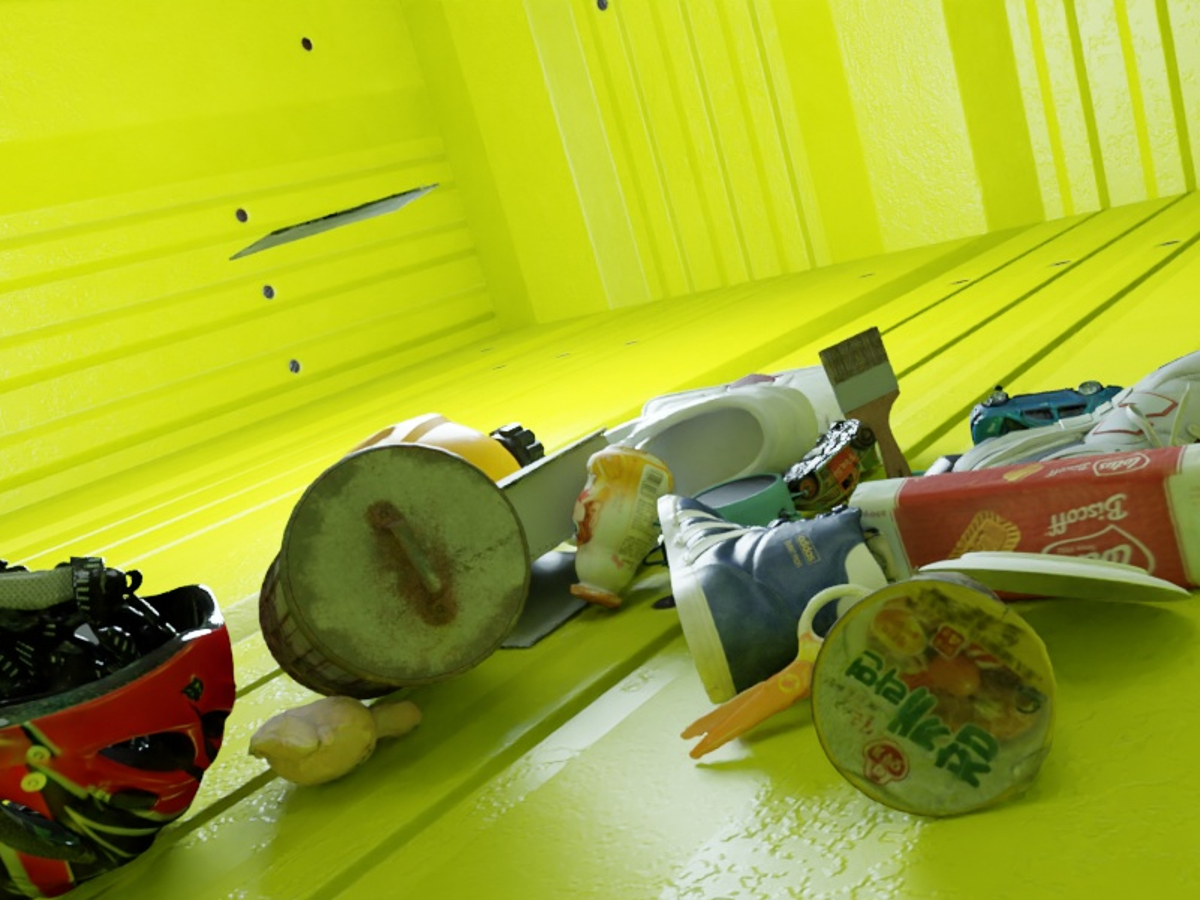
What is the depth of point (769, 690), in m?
0.68
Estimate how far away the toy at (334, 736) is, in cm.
78.1
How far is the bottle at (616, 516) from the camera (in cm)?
95.7
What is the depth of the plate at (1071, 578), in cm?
68.7
